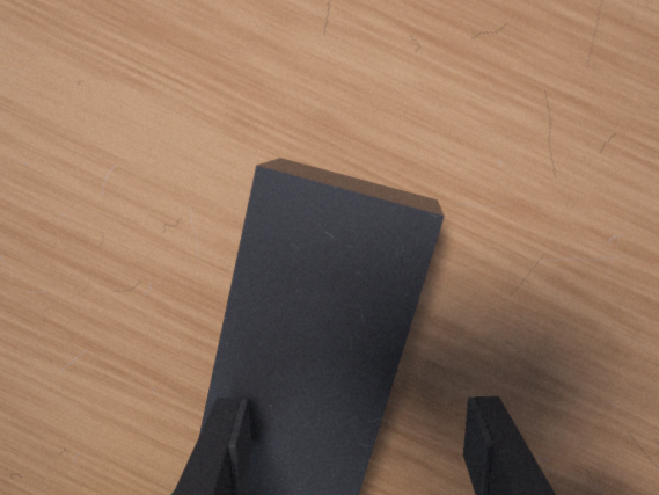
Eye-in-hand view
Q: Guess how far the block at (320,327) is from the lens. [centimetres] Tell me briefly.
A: Roughly 10.8 cm from the viewpoint.
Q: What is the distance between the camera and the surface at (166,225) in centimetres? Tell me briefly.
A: I'd estimate 13.0 cm.
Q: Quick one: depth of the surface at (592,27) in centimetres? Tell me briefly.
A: I'd say 10.7 cm.
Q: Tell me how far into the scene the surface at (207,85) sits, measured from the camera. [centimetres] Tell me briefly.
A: I'd say 12.1 cm.
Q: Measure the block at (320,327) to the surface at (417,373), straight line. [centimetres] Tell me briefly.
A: ~3.6 cm
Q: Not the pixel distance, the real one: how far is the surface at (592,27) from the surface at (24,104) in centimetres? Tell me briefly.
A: Looks like 12.9 cm.
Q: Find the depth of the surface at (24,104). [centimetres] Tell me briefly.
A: It's 12.8 cm away.
